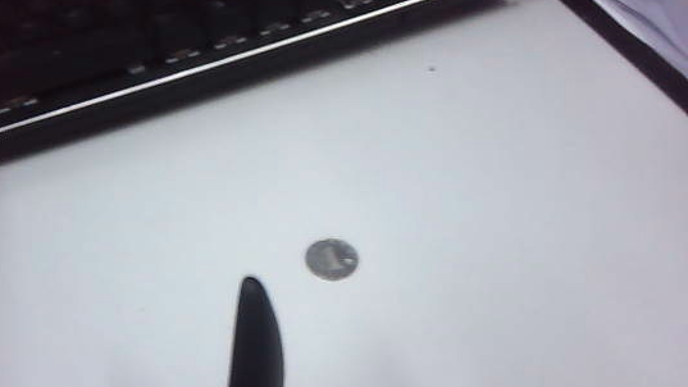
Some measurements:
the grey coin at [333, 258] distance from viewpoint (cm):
21
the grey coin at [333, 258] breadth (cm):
2
